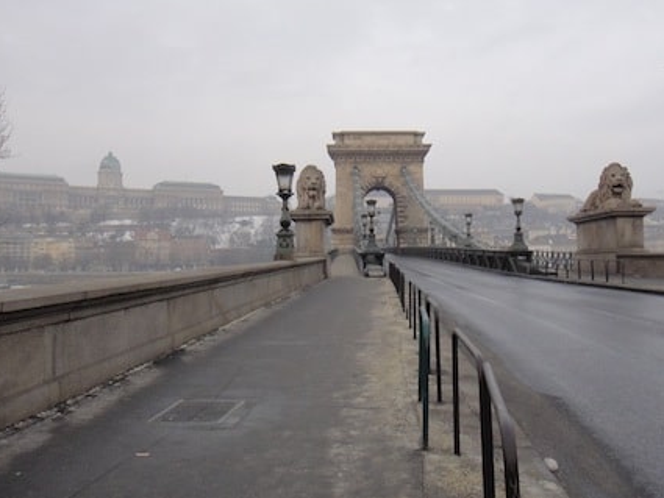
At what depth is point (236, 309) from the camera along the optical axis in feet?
39.4

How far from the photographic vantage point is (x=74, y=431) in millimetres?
4881

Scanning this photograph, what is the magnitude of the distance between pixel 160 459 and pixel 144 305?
3431mm

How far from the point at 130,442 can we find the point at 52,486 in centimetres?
85

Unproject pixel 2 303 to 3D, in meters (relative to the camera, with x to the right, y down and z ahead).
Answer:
(-2.34, 0.39, 4.48)

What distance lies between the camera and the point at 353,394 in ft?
19.5

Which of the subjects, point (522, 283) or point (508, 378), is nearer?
point (508, 378)

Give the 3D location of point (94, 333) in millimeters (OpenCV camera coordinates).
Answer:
(-2355, 841, 6203)

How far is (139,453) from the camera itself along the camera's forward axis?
14.5ft

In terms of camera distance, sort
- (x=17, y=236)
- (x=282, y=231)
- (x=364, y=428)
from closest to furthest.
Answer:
1. (x=364, y=428)
2. (x=282, y=231)
3. (x=17, y=236)

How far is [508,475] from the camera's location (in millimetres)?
2173

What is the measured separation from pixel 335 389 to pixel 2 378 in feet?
9.58

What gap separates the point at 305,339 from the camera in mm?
9565

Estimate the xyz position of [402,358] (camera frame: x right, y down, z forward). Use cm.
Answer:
(91, 141, 774)

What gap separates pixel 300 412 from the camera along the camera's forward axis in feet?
17.5

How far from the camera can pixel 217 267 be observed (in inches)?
493

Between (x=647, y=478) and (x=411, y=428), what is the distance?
171 centimetres

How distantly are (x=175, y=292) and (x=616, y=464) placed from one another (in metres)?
5.99

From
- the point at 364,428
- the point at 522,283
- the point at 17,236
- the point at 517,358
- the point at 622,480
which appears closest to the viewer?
the point at 622,480

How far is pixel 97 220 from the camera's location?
6225 centimetres

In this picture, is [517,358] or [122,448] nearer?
[122,448]

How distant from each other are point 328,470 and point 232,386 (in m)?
2.70

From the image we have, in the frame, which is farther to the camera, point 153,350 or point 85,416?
point 153,350
